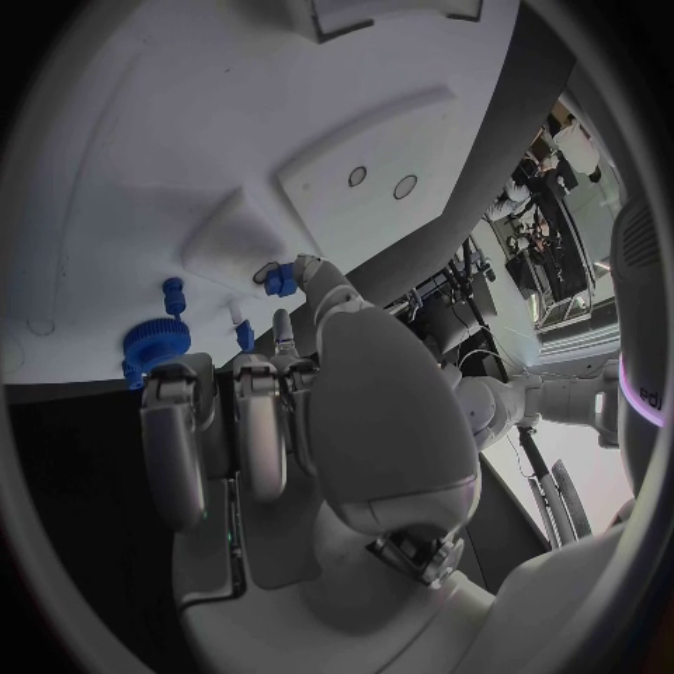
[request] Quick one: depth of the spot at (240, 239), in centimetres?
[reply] approximately 9.4cm
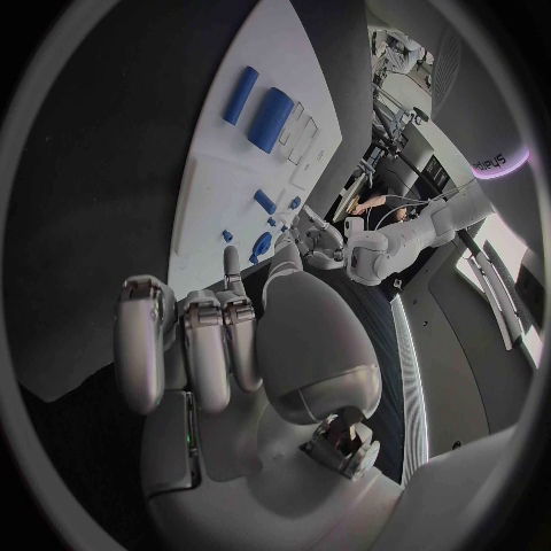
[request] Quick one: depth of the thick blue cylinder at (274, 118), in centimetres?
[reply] approximately 13.8cm
